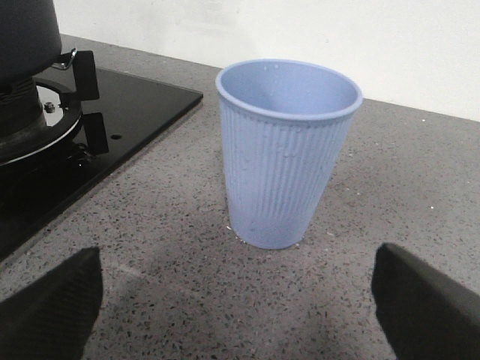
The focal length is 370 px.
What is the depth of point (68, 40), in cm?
56.4
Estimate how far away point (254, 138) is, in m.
0.183
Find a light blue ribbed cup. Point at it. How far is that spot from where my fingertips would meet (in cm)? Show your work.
Where the fingertips would meet: at (244, 271), depth ≈ 11.7 cm
Light blue ribbed cup: at (309, 97), depth ≈ 22.7 cm
Ahead = object depth - fingertip depth = 22.7 - 11.7 = 11.0 cm
Right of the fingertips ≈ 4.0 cm
Down from the fingertips ≈ -7.8 cm
Total distance = √(ahead² + right² + down²) = √(11.0² + 4.0² + (-7.8)²) = 14.1 cm
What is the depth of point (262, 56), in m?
0.487
